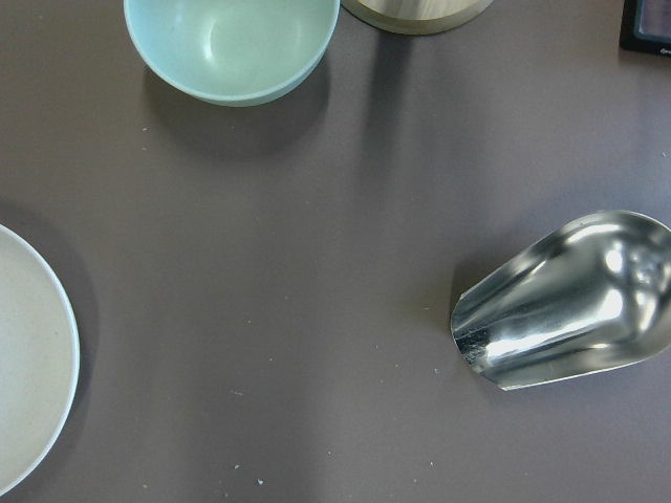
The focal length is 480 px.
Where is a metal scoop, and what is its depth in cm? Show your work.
Position in the image: (566, 305)
Edge pixels: (551, 232), (580, 375)
Apparent size = sqrt((580 - 551)**2 + (375 - 232)**2) = 146 px
Real size ~ 9.5 cm
Distance = focal length * real size / apparent size = 480 * 9.5 / 146 = 31.2 cm
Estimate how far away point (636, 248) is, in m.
0.30
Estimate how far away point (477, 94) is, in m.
0.35
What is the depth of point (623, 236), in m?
0.30
